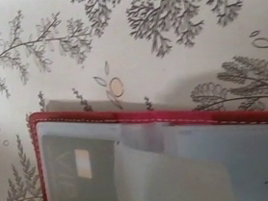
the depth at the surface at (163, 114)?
Roughly 125 mm.
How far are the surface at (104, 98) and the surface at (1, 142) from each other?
Straight line: 103 mm.
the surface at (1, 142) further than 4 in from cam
yes
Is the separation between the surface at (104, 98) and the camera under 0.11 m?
no
